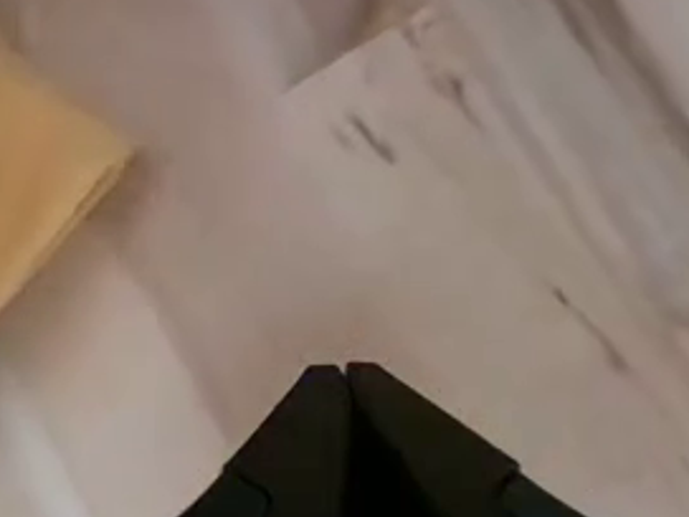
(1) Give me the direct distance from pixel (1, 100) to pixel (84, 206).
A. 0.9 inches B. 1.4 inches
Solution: B
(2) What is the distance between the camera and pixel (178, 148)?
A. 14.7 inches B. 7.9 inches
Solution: B
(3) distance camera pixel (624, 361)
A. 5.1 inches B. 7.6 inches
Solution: B
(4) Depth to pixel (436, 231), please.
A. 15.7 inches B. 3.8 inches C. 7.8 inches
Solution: C
